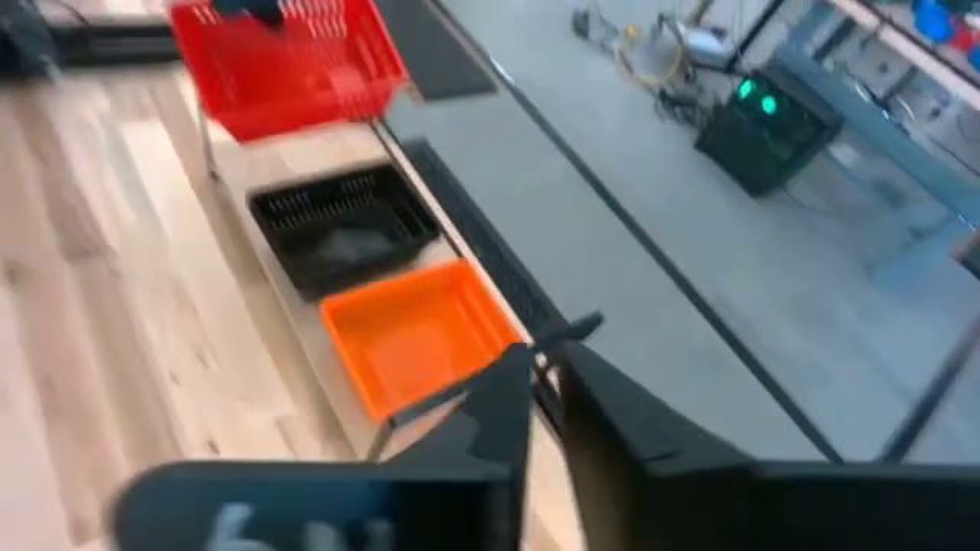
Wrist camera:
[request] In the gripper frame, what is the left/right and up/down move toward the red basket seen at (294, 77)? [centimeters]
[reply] To line the gripper up with the red basket seen at (294, 77) in its own frame, it should move 19 cm left and 7 cm up.
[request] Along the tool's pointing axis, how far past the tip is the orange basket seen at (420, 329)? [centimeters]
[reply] 35 cm ahead.
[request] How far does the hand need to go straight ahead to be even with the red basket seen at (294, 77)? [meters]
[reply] 0.38 m in the pointing direction.
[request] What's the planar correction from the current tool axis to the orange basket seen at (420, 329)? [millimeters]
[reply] The alignment correction needed for the orange basket seen at (420, 329) in the end effector's frame is 91 mm left and 169 mm down.
